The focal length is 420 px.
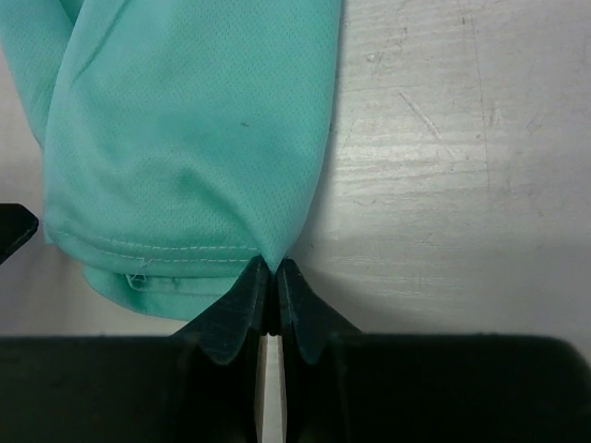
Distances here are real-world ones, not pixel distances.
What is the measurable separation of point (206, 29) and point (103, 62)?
4.7cm

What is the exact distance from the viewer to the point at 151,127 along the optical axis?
15.8 centimetres

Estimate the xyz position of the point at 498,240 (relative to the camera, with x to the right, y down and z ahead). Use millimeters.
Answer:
(60, 5, 127)

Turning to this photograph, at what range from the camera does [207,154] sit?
0.490 ft

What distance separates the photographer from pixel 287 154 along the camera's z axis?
14.5 cm

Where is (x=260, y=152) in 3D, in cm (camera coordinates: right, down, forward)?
(-1.2, -2.4, 14.7)

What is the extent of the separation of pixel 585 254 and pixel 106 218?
16.0cm

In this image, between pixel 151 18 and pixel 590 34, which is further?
pixel 151 18

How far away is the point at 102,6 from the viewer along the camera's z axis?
6.60 inches

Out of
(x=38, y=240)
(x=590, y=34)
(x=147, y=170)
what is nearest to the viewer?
(x=590, y=34)

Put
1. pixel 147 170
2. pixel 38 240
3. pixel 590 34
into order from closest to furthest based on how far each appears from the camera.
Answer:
1. pixel 590 34
2. pixel 147 170
3. pixel 38 240

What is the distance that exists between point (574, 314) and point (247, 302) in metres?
0.090

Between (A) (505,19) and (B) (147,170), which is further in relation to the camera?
(B) (147,170)

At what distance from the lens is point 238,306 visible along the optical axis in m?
0.097

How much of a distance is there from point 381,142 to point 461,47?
0.123ft

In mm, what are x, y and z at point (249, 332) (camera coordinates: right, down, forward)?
(-9, 22, 84)

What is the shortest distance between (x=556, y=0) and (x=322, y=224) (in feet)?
0.311

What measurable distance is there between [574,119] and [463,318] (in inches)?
2.54

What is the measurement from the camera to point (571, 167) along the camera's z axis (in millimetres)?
119

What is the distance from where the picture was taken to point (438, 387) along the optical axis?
0.031 m

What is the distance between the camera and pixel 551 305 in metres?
0.121

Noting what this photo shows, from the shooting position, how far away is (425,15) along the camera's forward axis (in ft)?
0.442

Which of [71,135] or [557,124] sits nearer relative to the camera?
[557,124]
